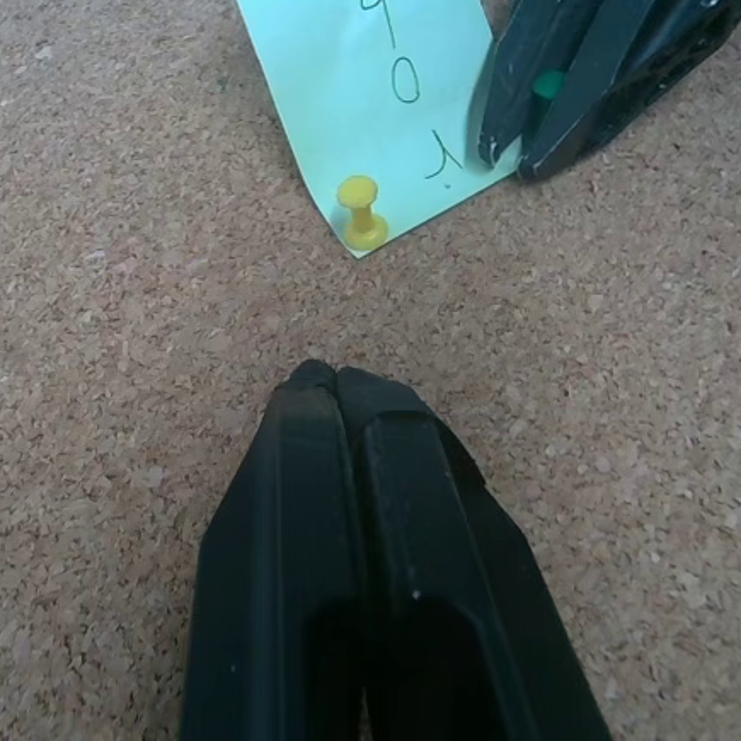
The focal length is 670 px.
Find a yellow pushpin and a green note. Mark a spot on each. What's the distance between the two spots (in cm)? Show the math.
Yellow pushpin: pixel (365, 234), depth ≈ 12.1 cm
Green note: pixel (365, 16), depth ≈ 12.3 cm
Gap in the image plane ≈ 4.1 cm
Depth gap = 12.3 - 12.1 = 0.2 cm
Straight-line distance = √(gap in the image plane² + depth gap²) = √(4.1² + 0.2²) = 4.1 cm
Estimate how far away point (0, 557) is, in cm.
9.9
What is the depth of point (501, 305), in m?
0.11
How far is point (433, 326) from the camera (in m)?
0.11
